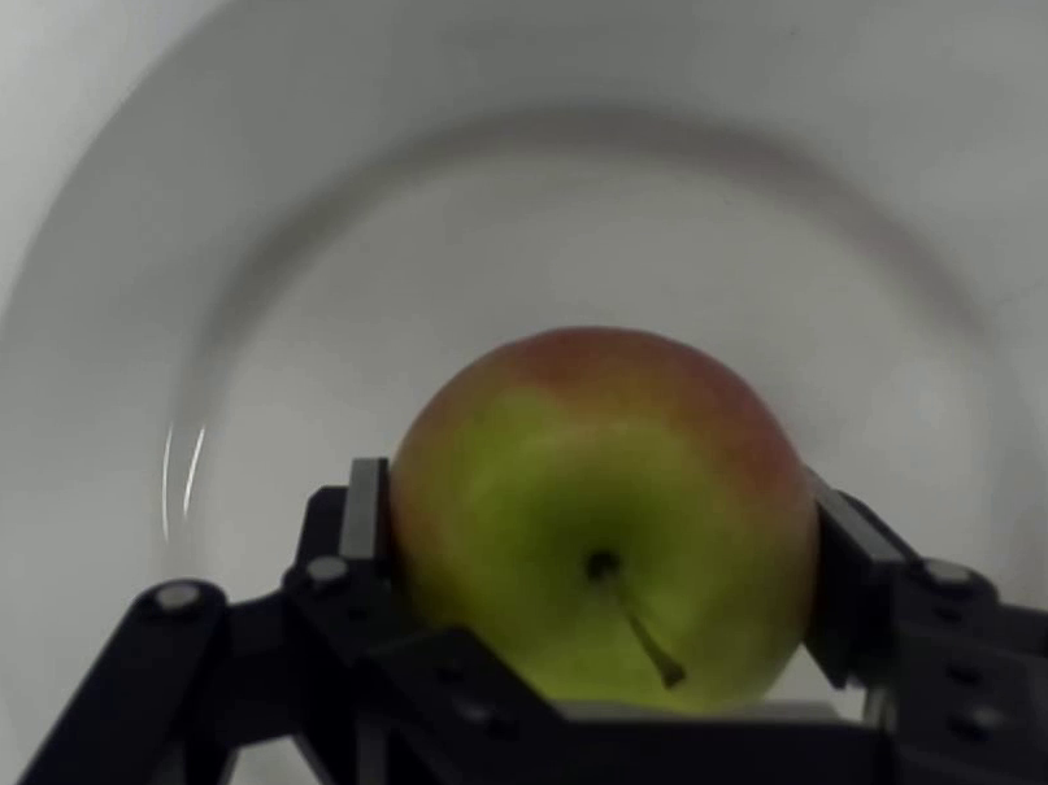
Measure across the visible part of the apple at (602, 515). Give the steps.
Physical size ≈ 6.6 cm
Edges: (389, 497), (815, 534)
Apparent size = √((815 − 389)² + (534 − 497)²) = 428 px
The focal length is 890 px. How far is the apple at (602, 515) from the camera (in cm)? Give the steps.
Depth = focal length × physical size ÷ apparent size = 890 × 6.6 ÷ 428 = 13.7 cm
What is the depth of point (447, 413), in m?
0.143
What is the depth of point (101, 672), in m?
0.101
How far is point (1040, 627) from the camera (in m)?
0.115
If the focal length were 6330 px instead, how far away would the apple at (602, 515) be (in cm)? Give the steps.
Depth = focal length × physical size ÷ apparent size = 6330 × 6.6 ÷ 428 = 97.6 cm
